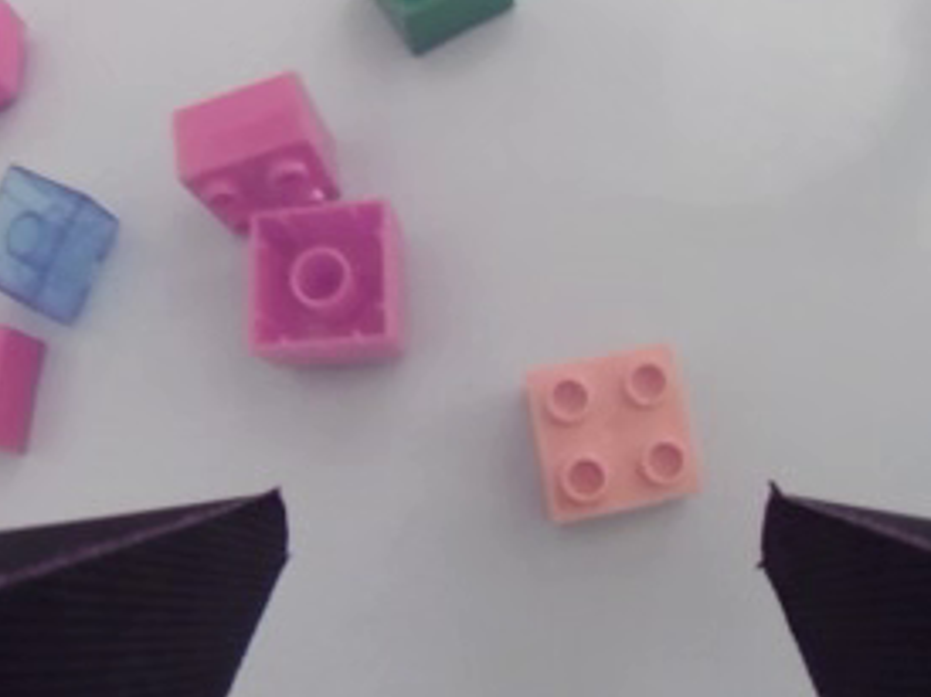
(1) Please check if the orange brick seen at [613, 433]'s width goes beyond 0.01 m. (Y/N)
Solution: Y.
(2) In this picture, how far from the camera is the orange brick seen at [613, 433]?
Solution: About 0.152 m.
